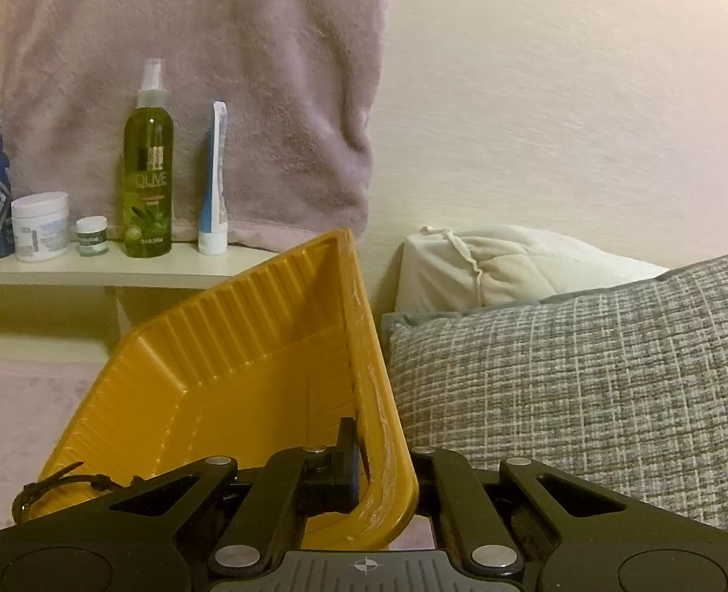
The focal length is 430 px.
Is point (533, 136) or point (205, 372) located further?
point (533, 136)

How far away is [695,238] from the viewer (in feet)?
1.777

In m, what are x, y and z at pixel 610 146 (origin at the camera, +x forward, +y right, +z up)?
(0.469, 0.307, 0.192)

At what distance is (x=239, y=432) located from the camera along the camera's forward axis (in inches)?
9.89

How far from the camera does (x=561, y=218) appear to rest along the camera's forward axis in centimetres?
49.9

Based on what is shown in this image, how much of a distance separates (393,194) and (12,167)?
410 millimetres

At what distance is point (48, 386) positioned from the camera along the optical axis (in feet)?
1.008

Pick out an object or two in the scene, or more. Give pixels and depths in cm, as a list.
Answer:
- lilac towel (190, 65): 33.5 cm
- green olive bottle (149, 177): 33.5 cm
- grey checked pillow (629, 388): 22.1 cm
- white pillow (501, 265): 37.2 cm

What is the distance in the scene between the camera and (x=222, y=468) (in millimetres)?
83

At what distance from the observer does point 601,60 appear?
42.2cm

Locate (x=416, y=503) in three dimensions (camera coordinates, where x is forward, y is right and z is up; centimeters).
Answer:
(8.7, 1.1, -4.4)

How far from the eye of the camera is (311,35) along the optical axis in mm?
341

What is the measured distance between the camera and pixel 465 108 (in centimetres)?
43.3

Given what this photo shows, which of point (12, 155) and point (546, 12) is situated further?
point (546, 12)

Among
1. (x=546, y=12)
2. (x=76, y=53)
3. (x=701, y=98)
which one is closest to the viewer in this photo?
(x=76, y=53)

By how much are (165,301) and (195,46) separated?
0.769ft

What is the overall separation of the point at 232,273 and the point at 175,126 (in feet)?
0.490

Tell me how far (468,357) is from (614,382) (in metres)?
0.108
